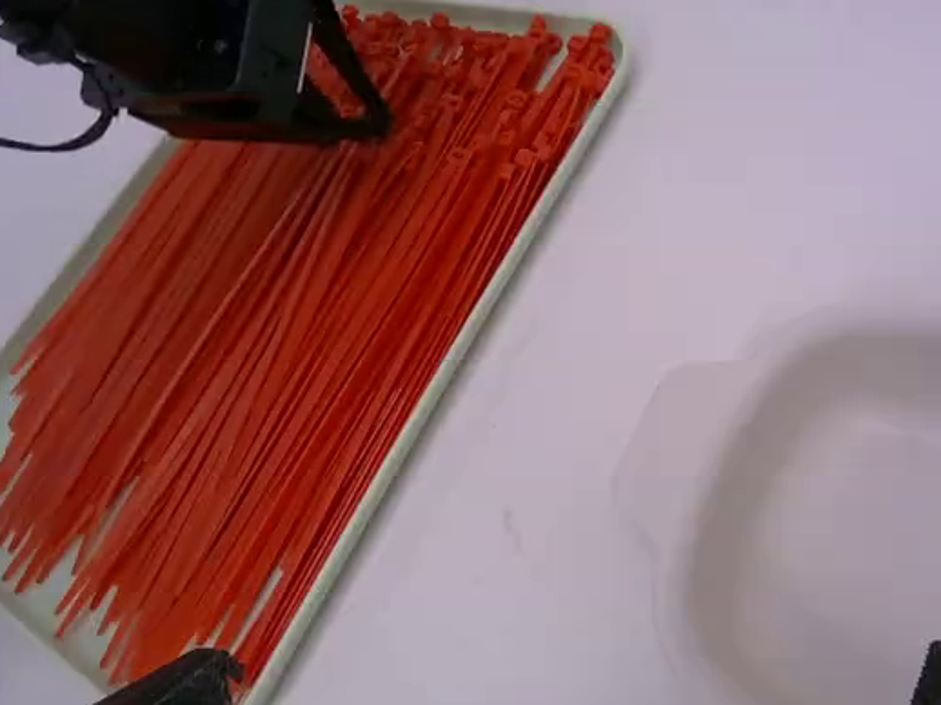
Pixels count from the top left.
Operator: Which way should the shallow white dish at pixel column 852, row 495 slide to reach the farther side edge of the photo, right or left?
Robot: Left.
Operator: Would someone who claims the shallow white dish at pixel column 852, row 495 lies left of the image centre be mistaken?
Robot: Yes.
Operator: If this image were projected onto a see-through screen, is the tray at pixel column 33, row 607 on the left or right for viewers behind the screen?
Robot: Right.
